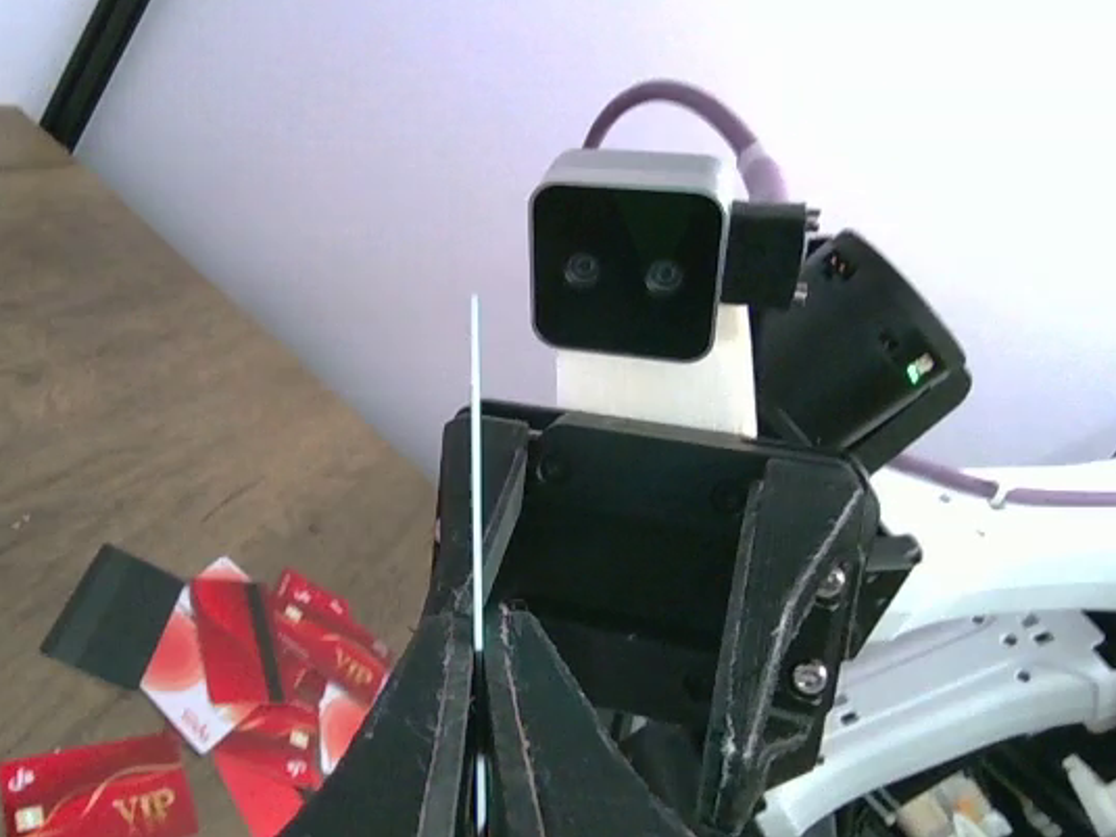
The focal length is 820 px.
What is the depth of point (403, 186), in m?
0.761
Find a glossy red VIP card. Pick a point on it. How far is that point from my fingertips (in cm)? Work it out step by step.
Where the fingertips would meet: at (479, 662), depth ≈ 9.5 cm
Glossy red VIP card: at (105, 800), depth ≈ 38.1 cm
Ahead = object depth - fingertip depth = 38.1 - 9.5 = 28.6 cm
Right of the fingertips ≈ -17.4 cm
Down from the fingertips ≈ 17.1 cm
Straight-line distance = √(ahead² + right² + down²) = √(28.6² + (-17.4)² + 17.1²) = 37.6 cm
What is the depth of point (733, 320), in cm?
19.0
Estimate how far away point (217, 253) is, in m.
0.837
